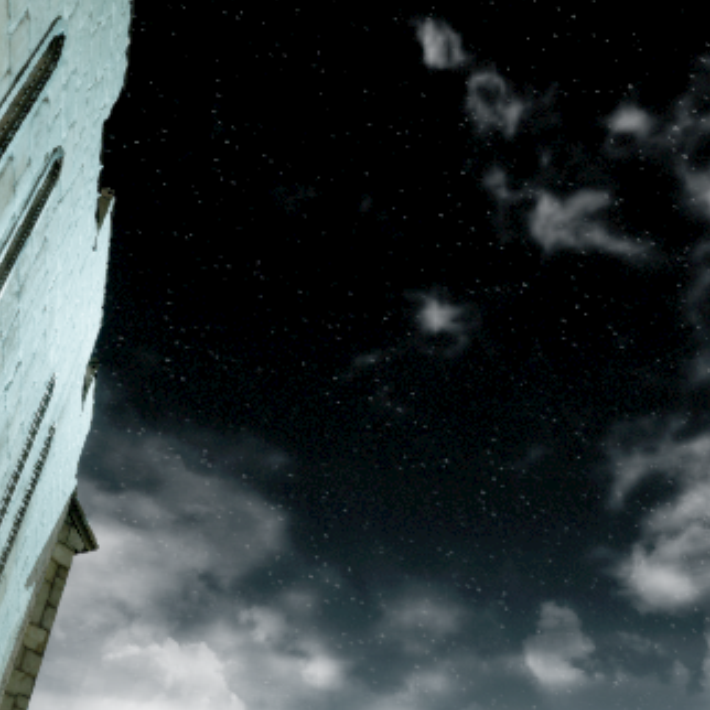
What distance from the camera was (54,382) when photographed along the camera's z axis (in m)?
7.64

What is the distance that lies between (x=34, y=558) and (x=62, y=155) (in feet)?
19.3

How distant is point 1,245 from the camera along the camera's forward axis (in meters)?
4.69

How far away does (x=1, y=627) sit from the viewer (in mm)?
7903

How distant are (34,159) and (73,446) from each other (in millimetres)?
6461

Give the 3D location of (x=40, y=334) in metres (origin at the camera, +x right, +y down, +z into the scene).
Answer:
(-2.87, -0.12, 6.44)

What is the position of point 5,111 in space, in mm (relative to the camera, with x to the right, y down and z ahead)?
(-1976, -1305, 4181)

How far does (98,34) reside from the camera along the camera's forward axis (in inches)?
239

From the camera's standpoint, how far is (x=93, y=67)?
6165 mm

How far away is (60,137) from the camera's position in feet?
18.4

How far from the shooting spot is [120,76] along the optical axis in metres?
7.39

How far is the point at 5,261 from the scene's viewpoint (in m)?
4.98

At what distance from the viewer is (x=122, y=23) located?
6905 mm

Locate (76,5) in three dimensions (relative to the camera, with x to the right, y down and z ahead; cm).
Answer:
(-195, -233, 526)

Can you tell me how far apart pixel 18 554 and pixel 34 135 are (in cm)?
514

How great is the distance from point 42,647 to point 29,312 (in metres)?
6.83
